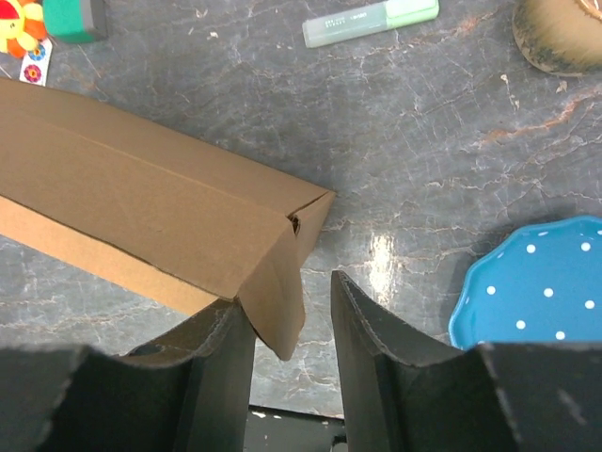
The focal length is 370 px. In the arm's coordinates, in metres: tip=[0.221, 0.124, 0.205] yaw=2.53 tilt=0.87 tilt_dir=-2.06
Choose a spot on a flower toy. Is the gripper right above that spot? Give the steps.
Flower toy: pixel (22, 16)
Spot straight below the gripper: (325, 248)
Error right in the picture: about -0.288 m
Error up in the picture: about 0.224 m
Picture right, in the arm's axes = (cos(yaw), sin(yaw)) = (cos(2.53), sin(2.53)) = (-0.819, 0.574)
Picture up, in the arm's axes = (-sin(yaw), cos(yaw)) = (-0.574, -0.819)
Move = error right * picture right + error up * picture up = -0.288 * (-0.819, 0.574) + 0.224 * (-0.574, -0.819) = (0.107, -0.349) m
Target = tip + move = (0.221, 0.124) + (0.107, -0.349) = (0.328, -0.225) m
Length of the move = sqrt(0.107^2 + (-0.349)^2) = 0.365 m
Lined up (within 0.02 m)? 0.365 >= 0.02, so no
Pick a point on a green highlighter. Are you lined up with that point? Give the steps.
Green highlighter: pixel (371, 19)
Spot straight below the gripper: (325, 248)
Error right in the picture: about 0.042 m
Error up in the picture: about 0.199 m
Picture right, in the arm's axes = (cos(yaw), sin(yaw)) = (cos(2.53), sin(2.53)) = (-0.819, 0.574)
Picture up, in the arm's axes = (-sin(yaw), cos(yaw)) = (-0.574, -0.819)
Move = error right * picture right + error up * picture up = 0.042 * (-0.819, 0.574) + 0.199 * (-0.574, -0.819) = (-0.149, -0.139) m
Target = tip + move = (0.221, 0.124) + (-0.149, -0.139) = (0.072, -0.015) m
Length of the move = sqrt((-0.149)^2 + (-0.139)^2) = 0.204 m
Lined up (within 0.02 m)? 0.204 >= 0.02, so no
